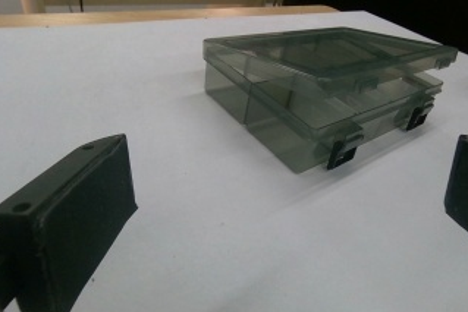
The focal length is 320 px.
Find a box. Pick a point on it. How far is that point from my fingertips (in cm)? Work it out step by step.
Where the fingertips would meet: pixel (283, 146), depth ≈ 11.2 cm
Box: pixel (324, 87), depth ≈ 21.7 cm
Forward = object depth − fingertip depth = 21.7 − 11.2 = 10.5 cm
Right of the fingertips ≈ 3.8 cm
Down from the fingertips ≈ -3.9 cm
Straight-line distance = √(forward² + right² + down²) = √(10.5² + 3.8² + (-3.9)²) = 11.8 cm
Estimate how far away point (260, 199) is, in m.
0.204
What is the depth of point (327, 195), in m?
0.218
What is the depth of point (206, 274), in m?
0.158
